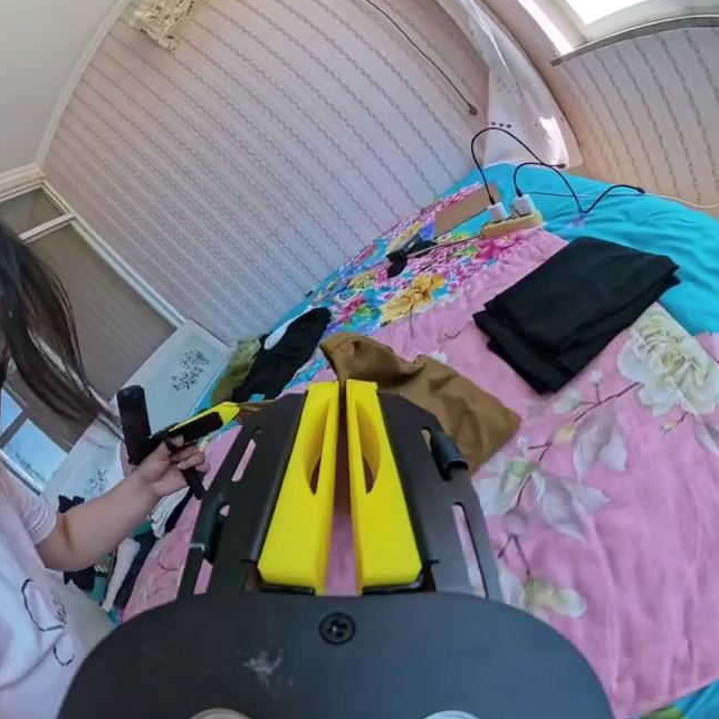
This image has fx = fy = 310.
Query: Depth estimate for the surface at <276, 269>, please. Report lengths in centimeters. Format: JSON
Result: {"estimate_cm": 189.0}
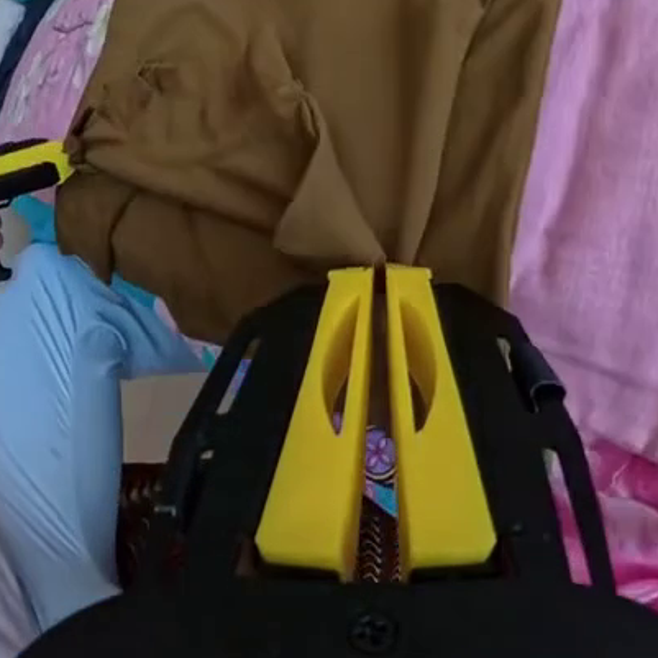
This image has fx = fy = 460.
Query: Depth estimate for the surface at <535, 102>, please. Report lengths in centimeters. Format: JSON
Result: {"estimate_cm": 13.9}
